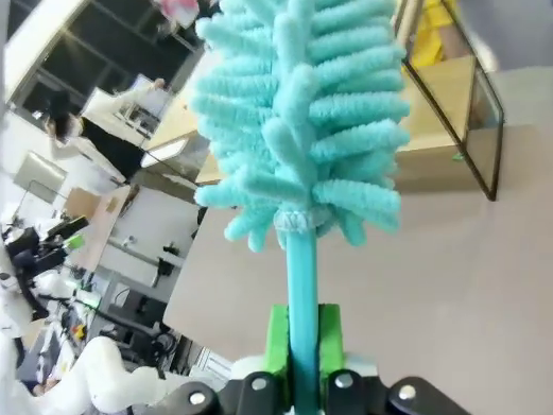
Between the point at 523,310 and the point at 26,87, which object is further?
the point at 26,87

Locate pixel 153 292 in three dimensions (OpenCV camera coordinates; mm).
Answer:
(-854, 575, 2506)

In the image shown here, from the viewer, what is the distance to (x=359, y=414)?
85mm

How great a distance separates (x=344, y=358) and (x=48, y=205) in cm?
645.9

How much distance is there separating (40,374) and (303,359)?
341.3 centimetres

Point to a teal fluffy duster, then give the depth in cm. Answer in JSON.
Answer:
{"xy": [299, 102], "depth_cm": 10.0}

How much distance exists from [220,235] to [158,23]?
5.86 metres

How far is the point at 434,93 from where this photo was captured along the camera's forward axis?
0.59 metres

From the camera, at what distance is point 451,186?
2.205ft

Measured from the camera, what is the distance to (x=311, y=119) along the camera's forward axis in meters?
0.10

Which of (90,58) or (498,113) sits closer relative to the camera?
(498,113)

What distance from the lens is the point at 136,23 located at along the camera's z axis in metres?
5.56

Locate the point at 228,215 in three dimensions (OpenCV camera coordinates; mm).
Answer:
(-153, 27, 1222)

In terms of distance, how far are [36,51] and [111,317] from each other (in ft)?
15.62

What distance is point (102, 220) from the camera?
2435 millimetres

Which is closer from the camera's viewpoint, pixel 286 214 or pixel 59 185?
pixel 286 214

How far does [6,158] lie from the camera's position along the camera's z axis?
4.98 meters

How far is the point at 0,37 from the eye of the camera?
2837mm
